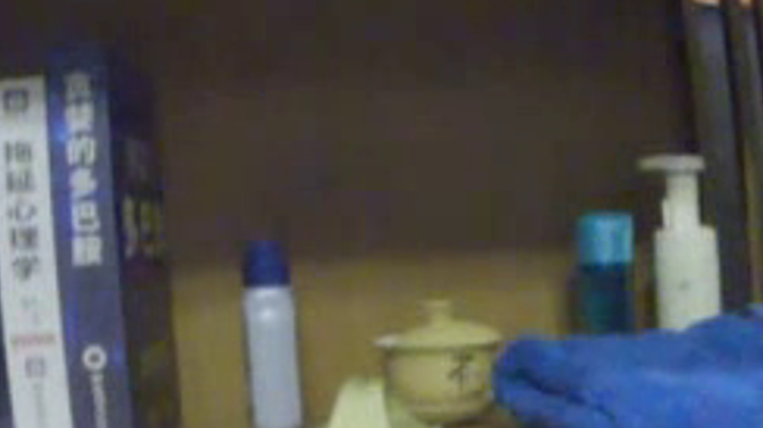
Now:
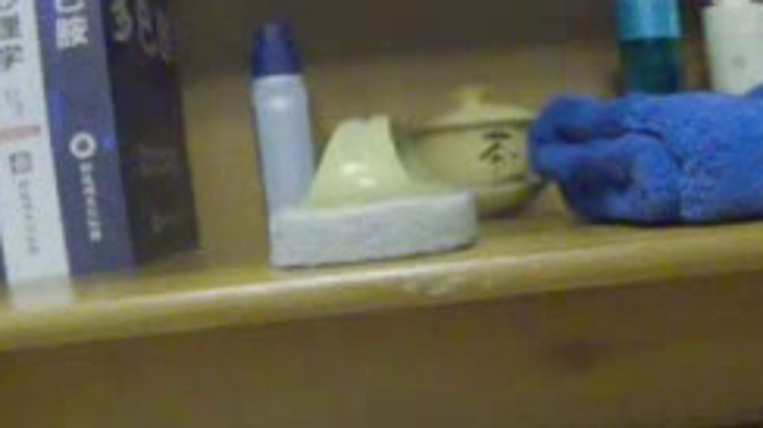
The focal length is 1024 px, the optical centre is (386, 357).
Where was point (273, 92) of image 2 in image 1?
[263, 303]
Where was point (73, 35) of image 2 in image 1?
[89, 254]
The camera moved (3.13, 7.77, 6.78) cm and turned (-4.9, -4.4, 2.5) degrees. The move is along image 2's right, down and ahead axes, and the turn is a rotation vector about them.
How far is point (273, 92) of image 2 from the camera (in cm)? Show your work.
In image 1: (263, 303)
Lens distortion: too large to triangulate
Estimated depth ≈ 54.3 cm
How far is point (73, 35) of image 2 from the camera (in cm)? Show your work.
In image 1: (89, 254)
Lens distortion: too large to triangulate
Estimated depth ≈ 47.2 cm
